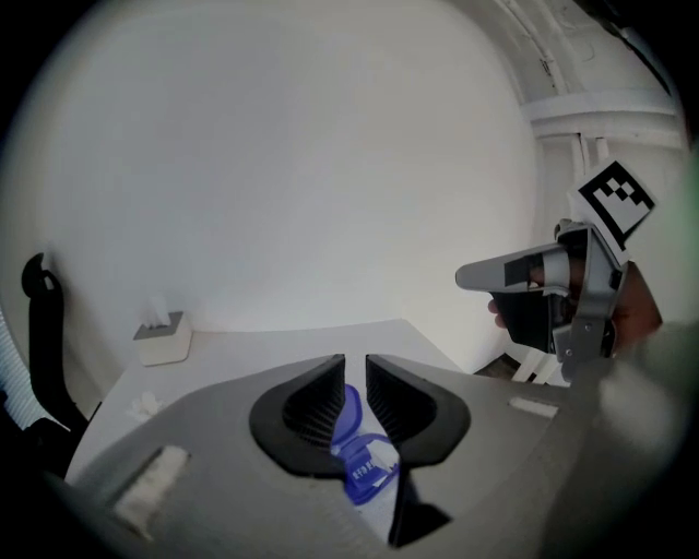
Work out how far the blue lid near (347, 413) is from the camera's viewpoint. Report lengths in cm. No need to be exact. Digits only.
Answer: 19
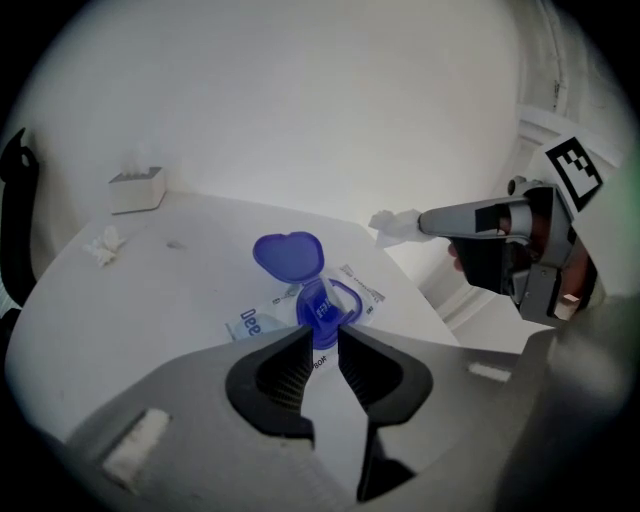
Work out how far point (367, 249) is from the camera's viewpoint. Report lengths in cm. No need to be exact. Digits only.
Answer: 41
